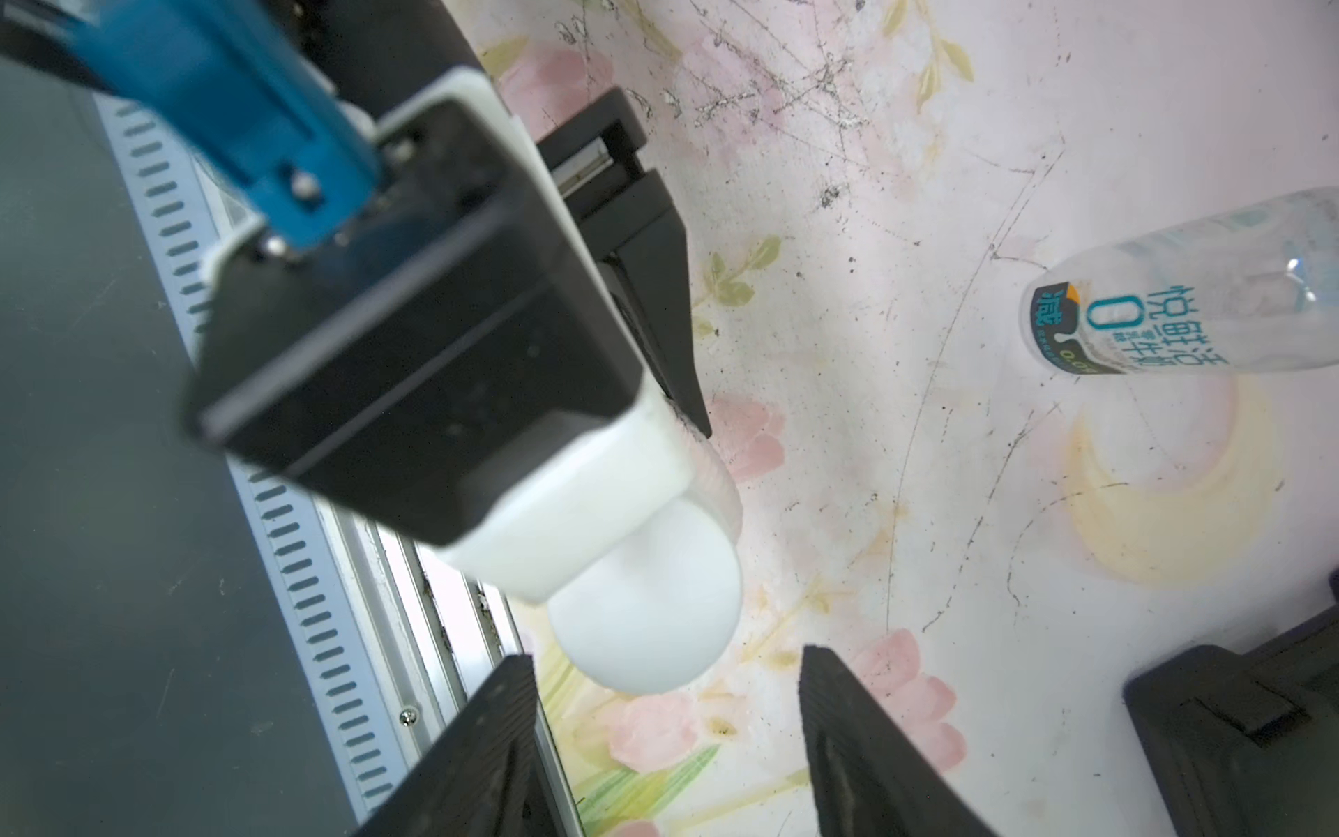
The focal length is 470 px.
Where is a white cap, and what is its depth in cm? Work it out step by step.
Pixel: (652, 602)
Opposite edges: (582, 670), (735, 549)
Size in pixels = √((735 − 582)² + (670 − 549)²) = 195 px
Actual size ≈ 3.6 cm
Distance = focal length × actual size / size in pixels = 470 × 3.6 / 195 = 8.7 cm
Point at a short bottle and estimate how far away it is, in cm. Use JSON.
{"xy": [1173, 305], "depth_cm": 21.2}
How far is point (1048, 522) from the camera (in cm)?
31.3
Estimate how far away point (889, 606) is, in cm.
31.2
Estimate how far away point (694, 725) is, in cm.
31.1
